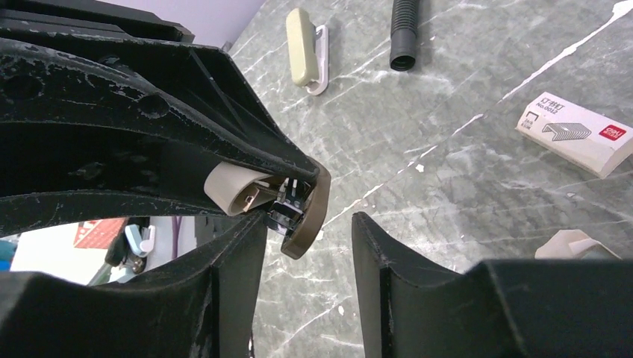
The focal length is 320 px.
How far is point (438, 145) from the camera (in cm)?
26.6
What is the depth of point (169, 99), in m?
0.110
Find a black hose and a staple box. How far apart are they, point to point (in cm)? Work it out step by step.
Black hose: at (404, 33), depth ≈ 30.0 cm
Staple box: at (575, 130), depth ≈ 18.1 cm
Difference across the image ≈ 12.6 cm
Depth difference = 30.0 - 18.1 = 11.9 cm
Straight-line distance = sqrt(difference across the image^2 + depth difference^2) = sqrt(12.6^2 + 11.9^2) = 17.3 cm
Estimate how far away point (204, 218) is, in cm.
52.3
